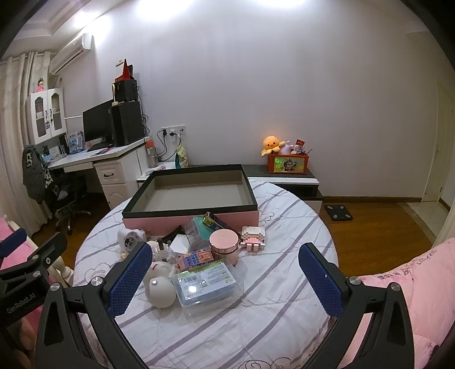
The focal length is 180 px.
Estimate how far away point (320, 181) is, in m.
1.579
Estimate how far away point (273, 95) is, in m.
1.273
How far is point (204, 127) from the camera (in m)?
1.475
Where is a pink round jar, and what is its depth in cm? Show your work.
Position in the image: (223, 240)
Opposite edges: (210, 246), (237, 247)
Size in pixels = sqrt((237 - 210)**2 + (247 - 246)**2) = 27 px
Actual size ~ 4.1 cm
Distance = focal length * actual size / size in pixels = 180 * 4.1 / 27 = 27.3 cm
